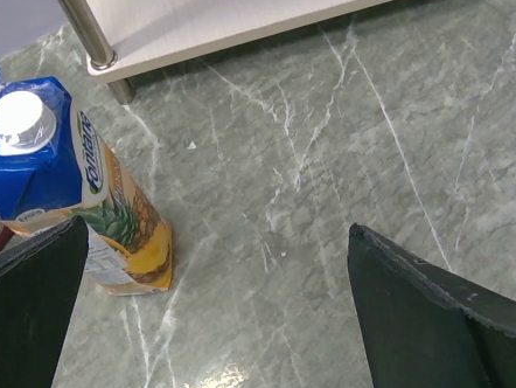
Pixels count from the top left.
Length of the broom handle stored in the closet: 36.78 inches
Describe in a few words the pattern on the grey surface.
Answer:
Marble-like with pale veins
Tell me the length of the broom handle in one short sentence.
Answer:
The broom handle is 36.78 inches long.
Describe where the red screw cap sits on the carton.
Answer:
The cap on top of the carton is white, not red.
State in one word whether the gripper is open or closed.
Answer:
Open
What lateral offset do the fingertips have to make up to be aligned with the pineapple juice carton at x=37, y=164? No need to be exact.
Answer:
Left 99 millimetres.
